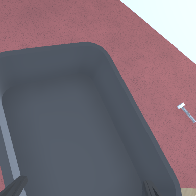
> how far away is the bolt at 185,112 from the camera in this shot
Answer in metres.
0.31 metres.
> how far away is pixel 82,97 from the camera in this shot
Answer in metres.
0.26 metres.
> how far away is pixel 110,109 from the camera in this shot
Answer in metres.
0.26 metres.
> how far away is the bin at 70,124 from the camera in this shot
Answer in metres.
0.24 metres.
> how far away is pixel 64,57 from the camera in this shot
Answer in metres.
0.23 metres.
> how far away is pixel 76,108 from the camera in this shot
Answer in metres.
0.25 metres.
